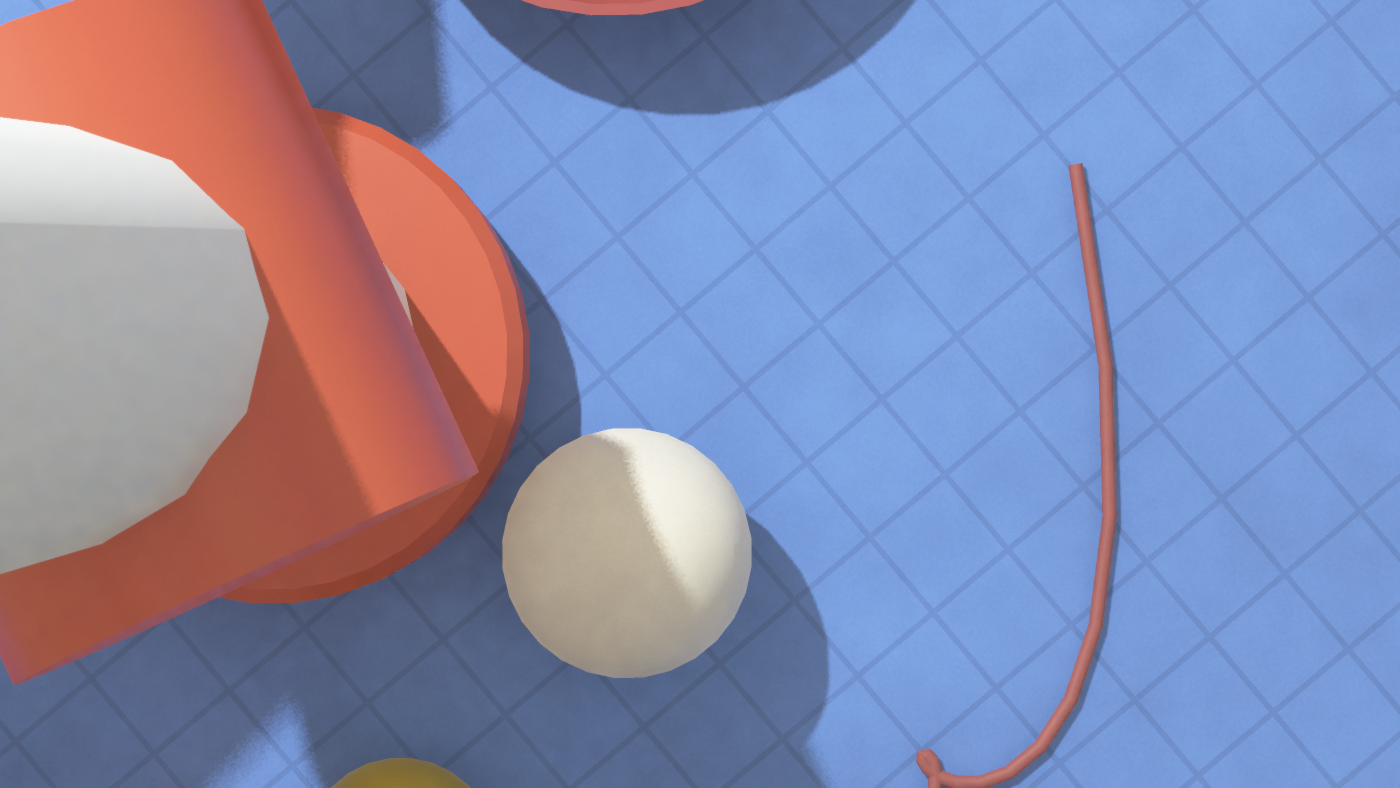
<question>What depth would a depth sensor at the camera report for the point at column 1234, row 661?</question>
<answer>71.5 cm</answer>
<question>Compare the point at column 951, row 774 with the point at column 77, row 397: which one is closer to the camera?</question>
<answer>the point at column 77, row 397</answer>
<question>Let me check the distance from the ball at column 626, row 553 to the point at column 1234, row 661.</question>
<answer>18.4 cm</answer>
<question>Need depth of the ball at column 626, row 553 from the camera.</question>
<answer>64.9 cm</answer>
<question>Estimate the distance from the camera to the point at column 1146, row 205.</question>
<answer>71.7 cm</answer>
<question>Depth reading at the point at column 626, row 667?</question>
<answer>66.6 cm</answer>
